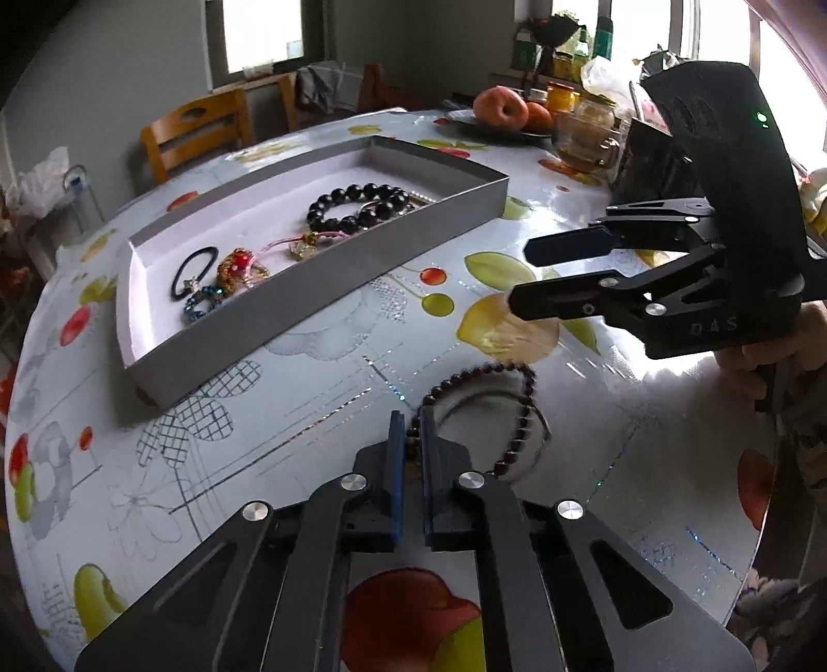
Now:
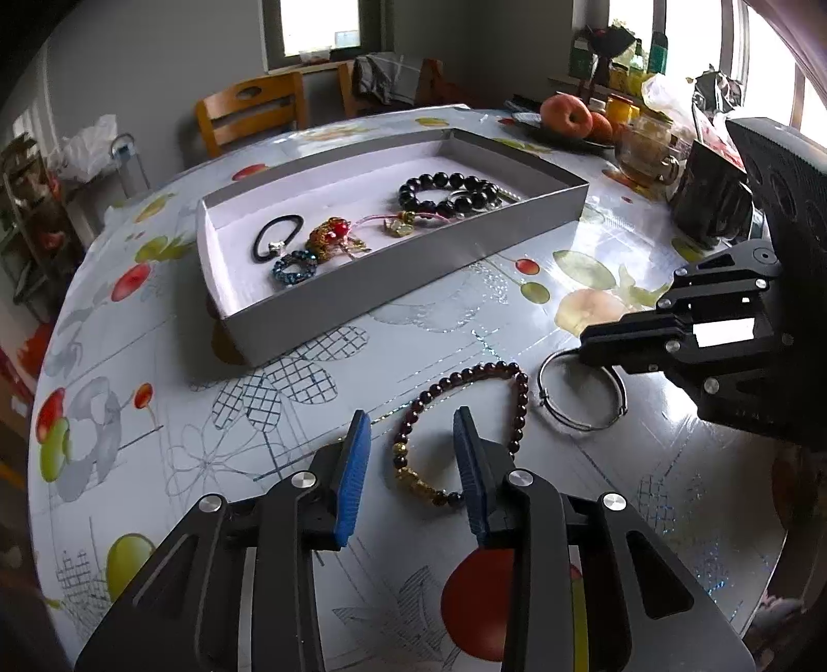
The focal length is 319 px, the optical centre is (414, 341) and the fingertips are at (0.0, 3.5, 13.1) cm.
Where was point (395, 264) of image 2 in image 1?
[288, 291]
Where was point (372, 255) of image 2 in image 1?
[265, 283]
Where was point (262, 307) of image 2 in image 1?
[161, 351]
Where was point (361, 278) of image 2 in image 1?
[254, 310]
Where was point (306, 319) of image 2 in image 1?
[205, 357]
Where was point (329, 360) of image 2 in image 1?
[227, 396]
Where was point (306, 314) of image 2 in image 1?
[205, 352]
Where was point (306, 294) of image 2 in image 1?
[202, 332]
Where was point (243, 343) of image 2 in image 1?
[149, 388]
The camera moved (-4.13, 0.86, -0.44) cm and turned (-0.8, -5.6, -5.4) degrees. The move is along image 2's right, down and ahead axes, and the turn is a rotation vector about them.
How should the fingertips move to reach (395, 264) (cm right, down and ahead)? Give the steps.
Match in image 1: (288, 291)
Lens distortion: too large to triangulate
Depth by eye ≈ 15.7 cm
Right of the camera = (x - centre x) × depth / focal length = (395 - 414) × 15.7 / 319 = -0.9 cm
Down from the camera = (y - centre y) × depth / focal length = (264 - 341) × 15.7 / 319 = -3.8 cm
Offset = (right, down, depth) - fingertips = (-0.9, -3.8, 15.7) - (0.0, 3.5, 13.1) = (-0.9, -7.3, 2.6) cm
If I closed now, would that point be between the fingertips? no
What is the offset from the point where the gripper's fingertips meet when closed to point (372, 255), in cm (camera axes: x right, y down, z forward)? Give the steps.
Match in image 1: (265, 283)
Lens distortion: too large to triangulate
Depth by eye ≈ 14.4 cm
Right of the camera = (x - centre x) × depth / focal length = (372 - 414) × 14.4 / 319 = -1.9 cm
Down from the camera = (y - centre y) × depth / focal length = (255 - 341) × 14.4 / 319 = -3.9 cm
Offset = (right, down, depth) - fingertips = (-1.9, -3.9, 14.4) - (0.0, 3.5, 13.1) = (-1.9, -7.4, 1.3) cm
If I closed now, would that point be between the fingertips? no
